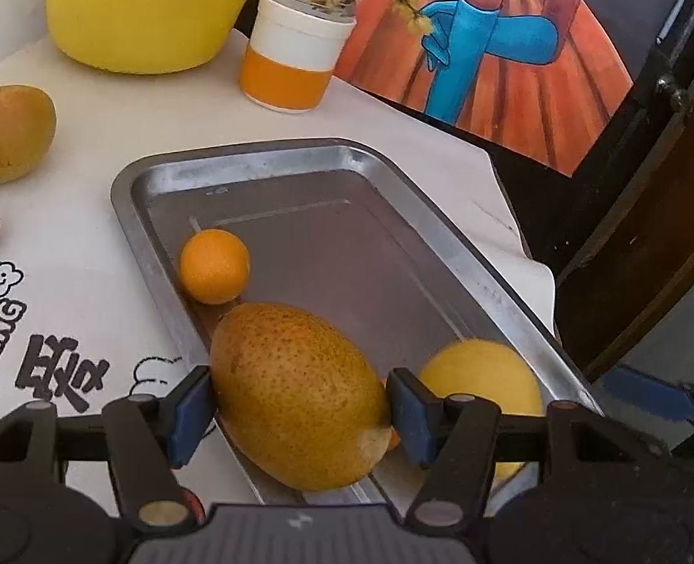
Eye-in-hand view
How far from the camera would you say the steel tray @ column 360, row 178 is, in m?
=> The camera is 0.332 m from the steel tray @ column 360, row 178.
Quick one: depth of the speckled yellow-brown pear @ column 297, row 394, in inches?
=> Maybe 4.7 in.
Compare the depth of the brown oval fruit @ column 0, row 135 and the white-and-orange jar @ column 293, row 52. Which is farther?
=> The white-and-orange jar lies farther out.
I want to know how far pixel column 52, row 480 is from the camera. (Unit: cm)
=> It's 6.1 cm away.
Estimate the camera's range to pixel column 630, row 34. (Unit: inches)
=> Somewhere near 24.8 in.
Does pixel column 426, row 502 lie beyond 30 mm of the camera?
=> yes
